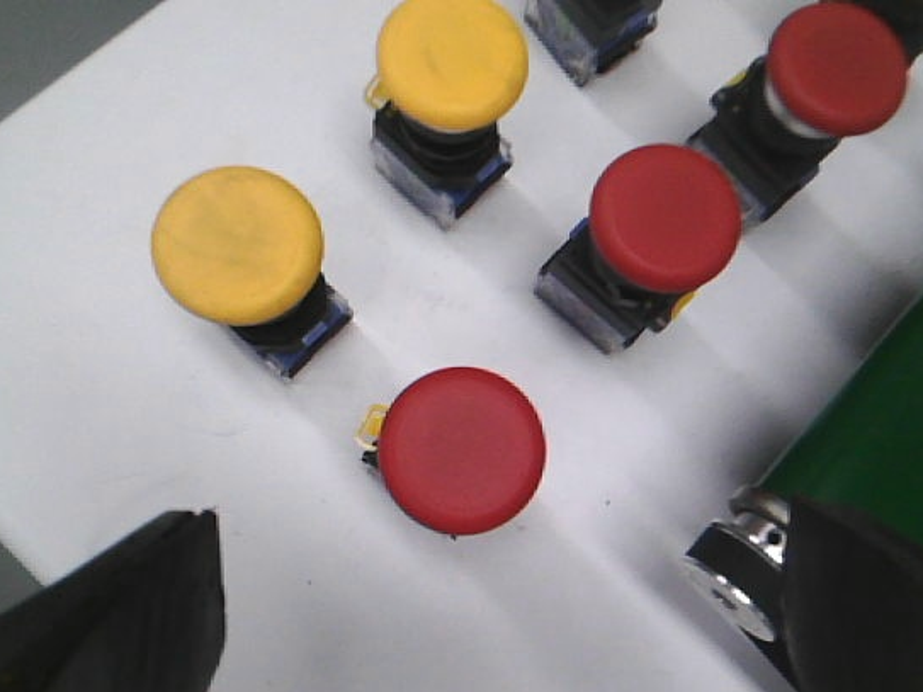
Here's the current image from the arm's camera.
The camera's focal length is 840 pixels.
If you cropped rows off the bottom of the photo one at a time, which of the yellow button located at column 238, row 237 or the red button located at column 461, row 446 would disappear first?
the red button
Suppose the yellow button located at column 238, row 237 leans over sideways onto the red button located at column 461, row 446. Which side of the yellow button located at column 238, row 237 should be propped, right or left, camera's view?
right
